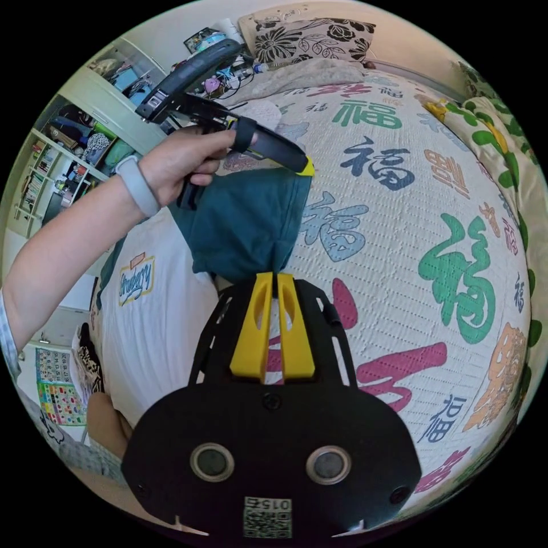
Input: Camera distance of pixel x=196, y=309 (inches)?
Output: 7.2 inches.
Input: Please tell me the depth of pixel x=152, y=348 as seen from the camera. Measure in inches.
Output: 7.8 inches.
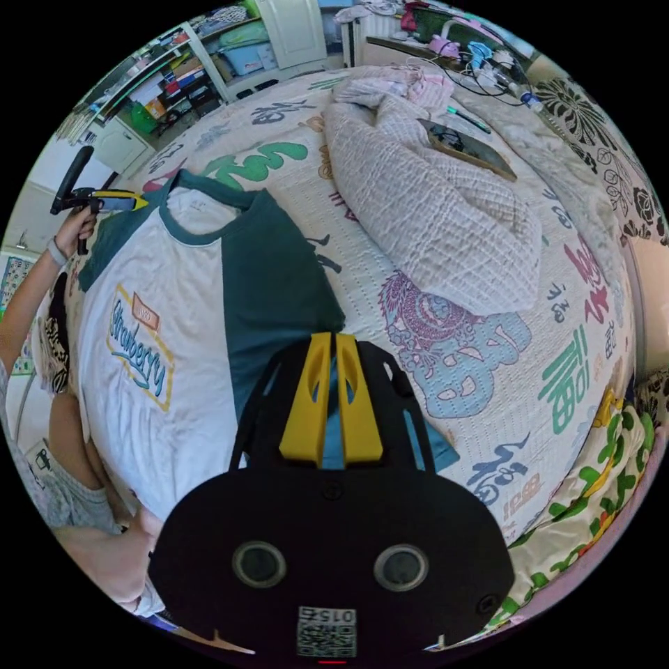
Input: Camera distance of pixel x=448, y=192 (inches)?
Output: 4.1 inches.
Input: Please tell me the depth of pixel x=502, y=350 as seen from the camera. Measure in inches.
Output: 6.1 inches.
